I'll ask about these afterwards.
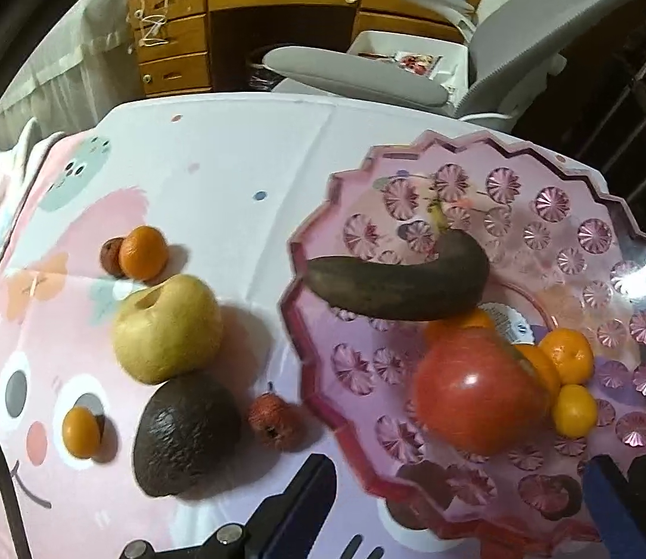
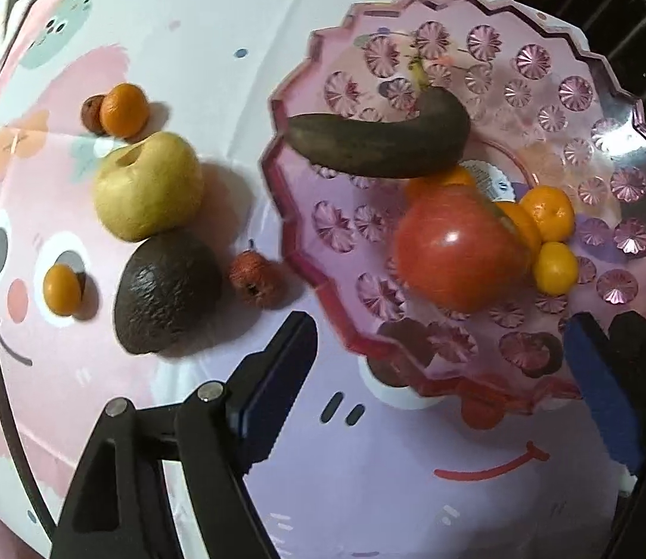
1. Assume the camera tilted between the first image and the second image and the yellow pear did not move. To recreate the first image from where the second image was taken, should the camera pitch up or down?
Up.
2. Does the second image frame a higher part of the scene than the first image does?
No.
